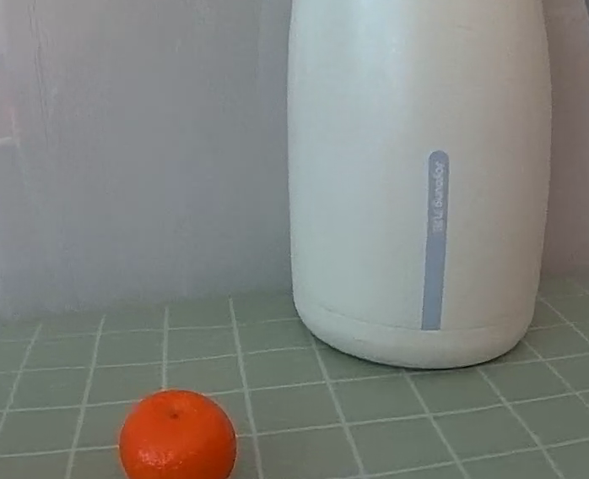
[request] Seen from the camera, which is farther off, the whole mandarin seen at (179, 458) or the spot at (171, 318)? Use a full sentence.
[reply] Seen from the camera, of the whole mandarin seen at (179, 458) and the spot at (171, 318) the further one is the spot at (171, 318).
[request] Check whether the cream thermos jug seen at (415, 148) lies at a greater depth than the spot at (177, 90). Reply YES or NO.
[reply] NO
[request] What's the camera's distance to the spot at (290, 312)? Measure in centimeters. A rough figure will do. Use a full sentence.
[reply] Seen from the camera, the spot at (290, 312) lies at a depth of 35 centimeters.
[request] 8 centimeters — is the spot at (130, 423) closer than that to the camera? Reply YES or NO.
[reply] NO
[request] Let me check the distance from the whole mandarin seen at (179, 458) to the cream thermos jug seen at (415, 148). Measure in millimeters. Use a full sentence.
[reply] Measured in 3D, the distance from the whole mandarin seen at (179, 458) to the cream thermos jug seen at (415, 148) is 154 millimeters.
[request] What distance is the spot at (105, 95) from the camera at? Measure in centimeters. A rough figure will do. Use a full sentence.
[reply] Along the camera's viewing axis, the spot at (105, 95) is 36 centimeters out.
